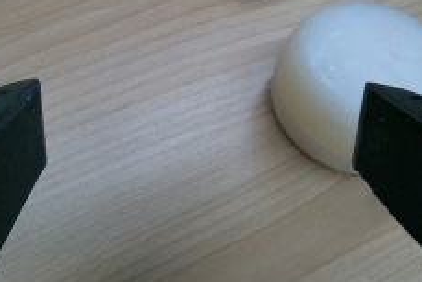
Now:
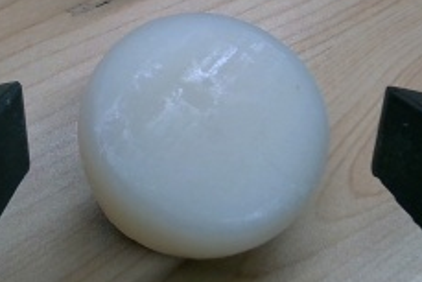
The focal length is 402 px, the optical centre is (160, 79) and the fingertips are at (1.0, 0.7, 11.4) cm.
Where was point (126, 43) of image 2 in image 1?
[319, 16]
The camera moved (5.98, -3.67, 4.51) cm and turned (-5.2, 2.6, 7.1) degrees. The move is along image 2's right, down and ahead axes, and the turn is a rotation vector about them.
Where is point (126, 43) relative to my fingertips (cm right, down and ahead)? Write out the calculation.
In image 1: (319, 16)
Lens distortion: small
Without the rotation = (319, 16) rotated by (5.2, -2.6, -7.1) degrees = (290, -39)
Parallax in x = 290 − 126 = 164 px
Pixels from centre = 290 − 160 = 130 px
Depth = (focal length × move right − pixels from centre × move ahead) ÷ parallax = (402 × 5.98 − 130 × 4.51) ÷ 164 = (2403.96 − 586.3) ÷ 164 = 1817.66 ÷ 164 = 11.1 cm
Right of the camera = (x − centre x) × depth ÷ focal length = (126 − 160) × 11.1 ÷ 402 = -0.9 cm
Down from the camera = (y − centre y) × depth ÷ focal length = (43 − 79) × 11.1 ÷ 402 = -1.0 cm
Offset = (right, down, depth) − fingertips = (-0.9, -1.0, 11.1) − (1.0, 0.7, 11.4) = (-1.9, -1.7, -0.3) cm
Is that point where the fingertips would close? maybe
